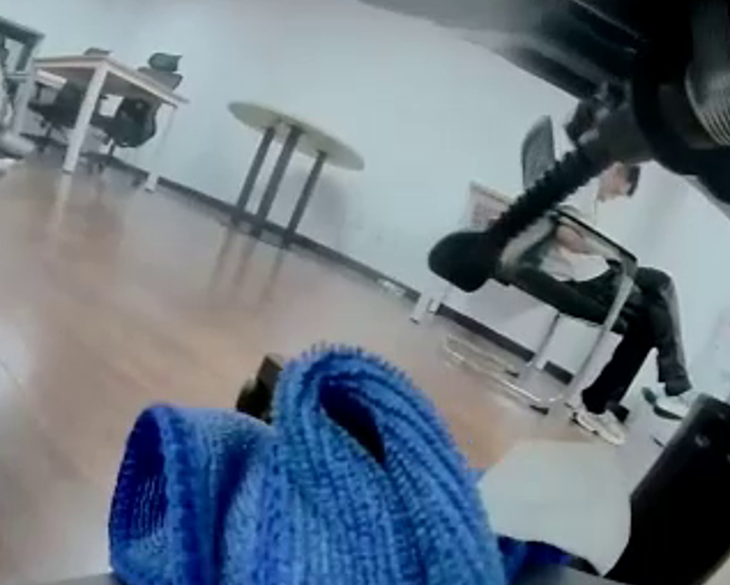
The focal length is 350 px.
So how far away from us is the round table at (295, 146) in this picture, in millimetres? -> 2411 mm.
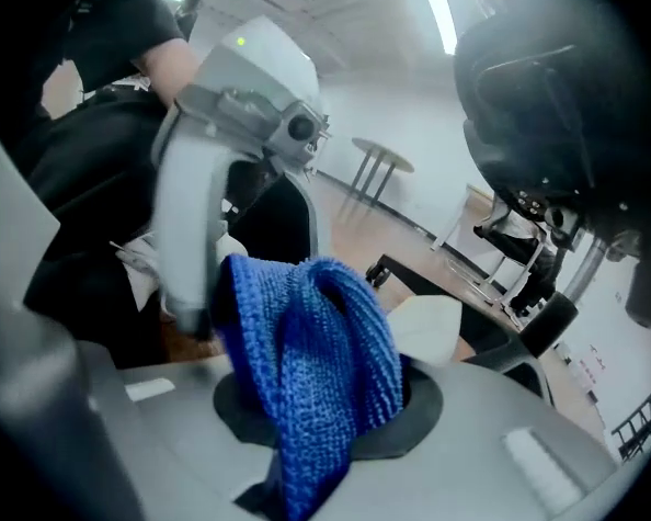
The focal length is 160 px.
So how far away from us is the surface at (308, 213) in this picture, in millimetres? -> 109 mm.
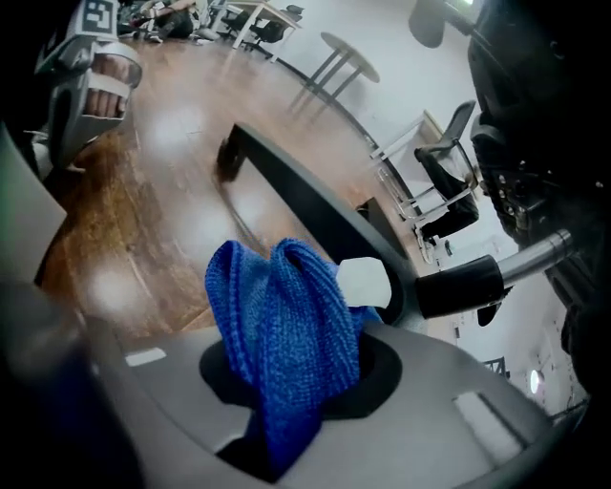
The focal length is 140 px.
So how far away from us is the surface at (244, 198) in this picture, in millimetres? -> 247 mm.
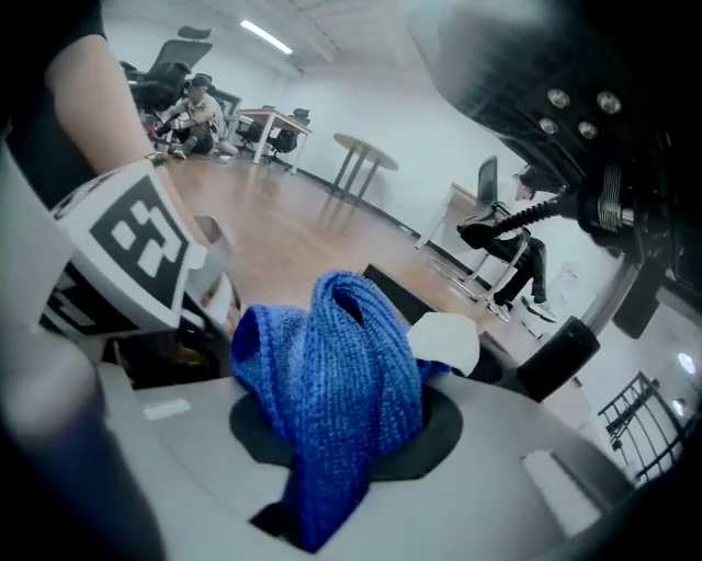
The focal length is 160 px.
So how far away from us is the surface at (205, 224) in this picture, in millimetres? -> 132 mm.
